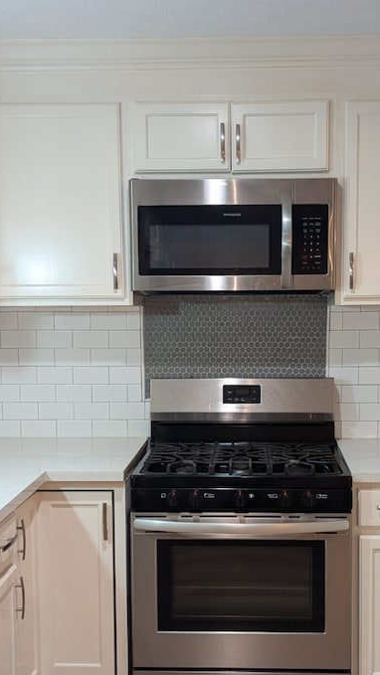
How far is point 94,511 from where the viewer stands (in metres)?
2.60

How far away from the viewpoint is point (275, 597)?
8.37ft

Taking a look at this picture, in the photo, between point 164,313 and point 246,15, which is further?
point 164,313

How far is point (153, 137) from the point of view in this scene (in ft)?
9.32

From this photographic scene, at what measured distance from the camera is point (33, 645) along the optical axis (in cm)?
255

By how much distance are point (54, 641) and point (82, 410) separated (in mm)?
953

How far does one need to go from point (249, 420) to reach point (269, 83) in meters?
1.28

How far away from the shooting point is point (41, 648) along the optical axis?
2.62m

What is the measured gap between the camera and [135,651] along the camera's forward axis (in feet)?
8.44

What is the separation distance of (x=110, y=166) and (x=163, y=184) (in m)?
0.21

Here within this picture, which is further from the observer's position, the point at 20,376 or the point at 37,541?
the point at 20,376

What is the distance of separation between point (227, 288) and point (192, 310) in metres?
0.39

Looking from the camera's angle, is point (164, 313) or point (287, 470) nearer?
point (287, 470)

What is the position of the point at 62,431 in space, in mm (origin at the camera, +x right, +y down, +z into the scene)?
(-537, 399, 3202)

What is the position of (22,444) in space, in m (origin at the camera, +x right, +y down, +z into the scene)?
(-0.67, 0.43, 3.06)

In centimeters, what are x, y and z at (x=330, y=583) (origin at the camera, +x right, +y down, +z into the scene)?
(48, 83, 251)

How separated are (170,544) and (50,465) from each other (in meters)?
0.50

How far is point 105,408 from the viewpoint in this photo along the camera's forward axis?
10.4 ft

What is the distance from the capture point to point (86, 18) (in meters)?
2.56

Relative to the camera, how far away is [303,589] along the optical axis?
2538mm

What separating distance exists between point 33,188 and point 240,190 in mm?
763
